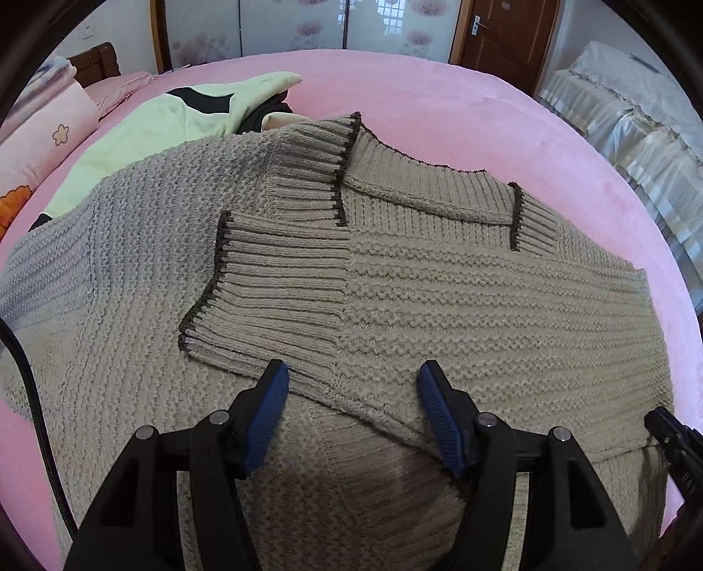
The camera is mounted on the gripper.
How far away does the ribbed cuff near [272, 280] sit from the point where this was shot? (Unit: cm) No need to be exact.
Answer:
13 cm
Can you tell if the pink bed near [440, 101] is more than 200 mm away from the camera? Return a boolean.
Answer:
true
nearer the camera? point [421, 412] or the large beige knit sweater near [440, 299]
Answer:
point [421, 412]
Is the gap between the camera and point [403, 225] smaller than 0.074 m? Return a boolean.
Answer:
false
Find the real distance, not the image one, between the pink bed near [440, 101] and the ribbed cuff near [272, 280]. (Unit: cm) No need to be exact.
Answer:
47 cm
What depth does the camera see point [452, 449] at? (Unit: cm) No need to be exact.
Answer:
7 cm
